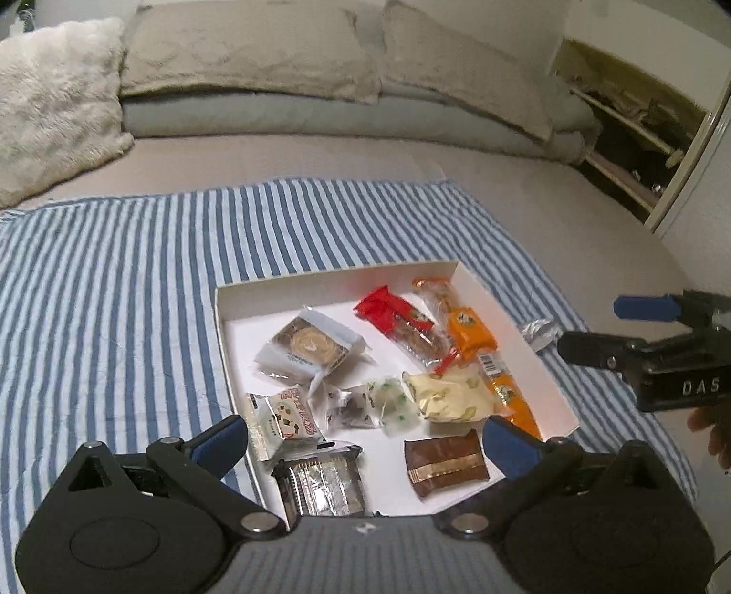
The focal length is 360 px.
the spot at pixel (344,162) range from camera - 78.3 cm.
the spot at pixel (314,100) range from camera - 84.0 cm.
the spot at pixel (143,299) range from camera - 36.6 cm.
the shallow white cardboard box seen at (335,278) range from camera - 41.2 cm.
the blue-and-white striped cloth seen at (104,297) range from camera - 34.6 cm.
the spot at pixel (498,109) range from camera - 107.0 cm.
